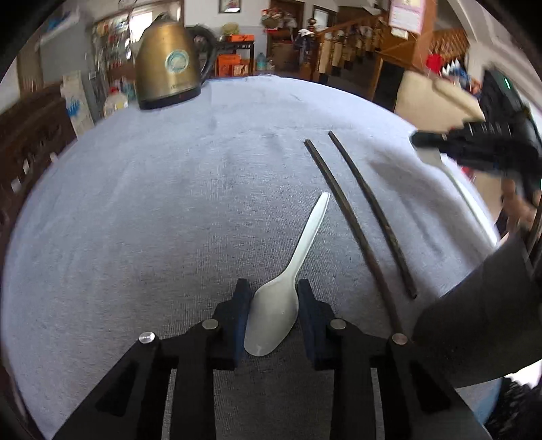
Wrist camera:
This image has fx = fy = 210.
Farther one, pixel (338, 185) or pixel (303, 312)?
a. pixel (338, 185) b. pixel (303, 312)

a

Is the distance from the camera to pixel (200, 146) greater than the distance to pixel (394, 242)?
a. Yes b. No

a

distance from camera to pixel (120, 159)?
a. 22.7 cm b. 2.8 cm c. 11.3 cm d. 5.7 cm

a

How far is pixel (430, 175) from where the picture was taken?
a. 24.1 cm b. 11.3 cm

a

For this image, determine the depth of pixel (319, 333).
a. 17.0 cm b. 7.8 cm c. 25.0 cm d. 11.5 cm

b

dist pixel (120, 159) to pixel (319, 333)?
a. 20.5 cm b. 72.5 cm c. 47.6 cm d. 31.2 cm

d

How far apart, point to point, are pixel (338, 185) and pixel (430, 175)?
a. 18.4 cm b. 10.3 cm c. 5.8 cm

a

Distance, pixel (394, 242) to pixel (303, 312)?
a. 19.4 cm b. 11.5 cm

b

